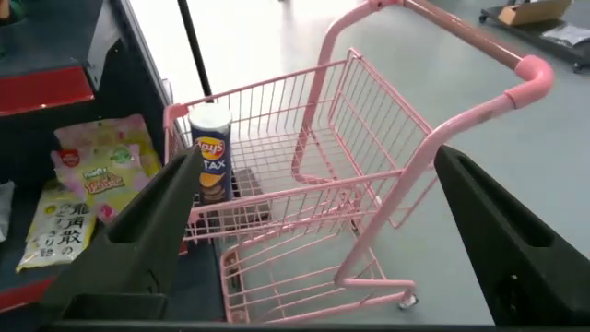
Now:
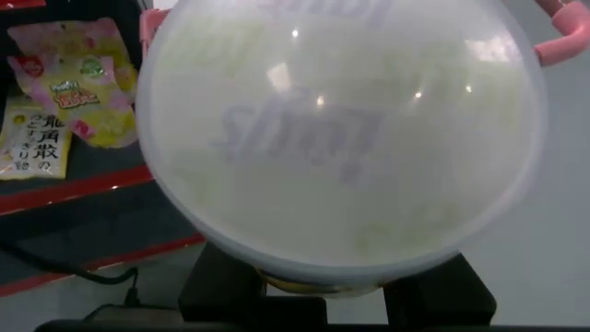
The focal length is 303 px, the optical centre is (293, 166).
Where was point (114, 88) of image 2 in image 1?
[139, 172]
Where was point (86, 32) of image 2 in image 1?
[118, 127]
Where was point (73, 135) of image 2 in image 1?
[97, 219]
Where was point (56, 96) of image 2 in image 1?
[87, 182]
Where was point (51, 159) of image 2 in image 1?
[74, 244]
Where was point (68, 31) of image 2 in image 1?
[103, 127]
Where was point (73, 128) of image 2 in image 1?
[98, 212]
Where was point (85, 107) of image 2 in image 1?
[111, 191]
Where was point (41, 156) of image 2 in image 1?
[66, 242]
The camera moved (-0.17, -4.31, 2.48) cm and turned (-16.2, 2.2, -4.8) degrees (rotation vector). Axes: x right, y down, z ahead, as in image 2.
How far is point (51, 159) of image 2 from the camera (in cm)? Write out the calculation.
Match in image 1: (74, 244)
Lens distortion: small
With the camera's turn undone = (74, 244) rotated by (16.2, -2.2, 4.8) degrees = (59, 139)
Parallax in y = 139 − 159 = -20 px
Pixels from centre = 139 − 166 = -27 px
Depth = (focal length × move down − pixels from centre × move ahead) ÷ parallax = (303 × (-4.31) − (-27) × 2.48) ÷ (-20) = (-1305.93 − (-66.96)) ÷ (-20) = -1238.97 ÷ (-20) = 61.9 cm
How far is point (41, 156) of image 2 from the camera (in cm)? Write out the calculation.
Match in image 1: (66, 242)
Lens distortion: small
With the camera's turn undone = (66, 242) rotated by (16.2, -2.2, 4.8) degrees = (50, 136)
Parallax in y = 136 − 156 = -20 px
Pixels from centre = 136 − 166 = -30 px
Depth = (focal length × move down − pixels from centre × move ahead) ÷ parallax = (303 × (-4.31) − (-30) × 2.48) ÷ (-20) = (-1305.93 − (-74.4)) ÷ (-20) = -1231.53 ÷ (-20) = 61.6 cm
